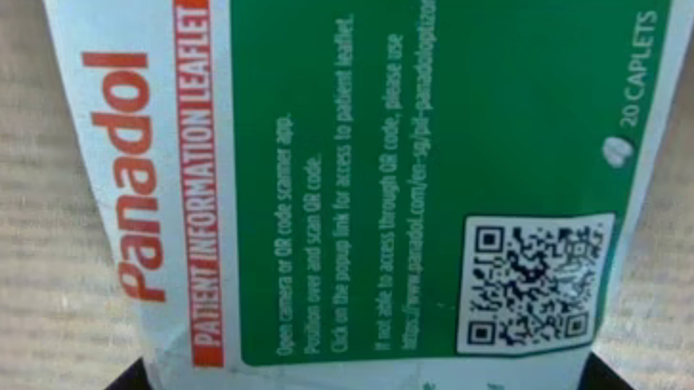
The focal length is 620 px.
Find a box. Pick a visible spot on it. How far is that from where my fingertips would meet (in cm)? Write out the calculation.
Where the fingertips would meet: pixel (346, 332), depth: about 9.5 cm
Box: pixel (371, 65), depth: about 5.0 cm
Ahead = object depth - fingertip depth = 5.0 - 9.5 = -4.5 cm
Right of the fingertips: about 0.3 cm
Down from the fingertips: about -3.7 cm
Straight-line distance = sqrt(ahead^2 + right^2 + down^2) = sqrt((-4.5)^2 + 0.3^2 + (-3.7)^2) = 5.8 cm
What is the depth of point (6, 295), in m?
0.102
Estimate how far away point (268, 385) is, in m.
0.060
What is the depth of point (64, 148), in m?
0.091
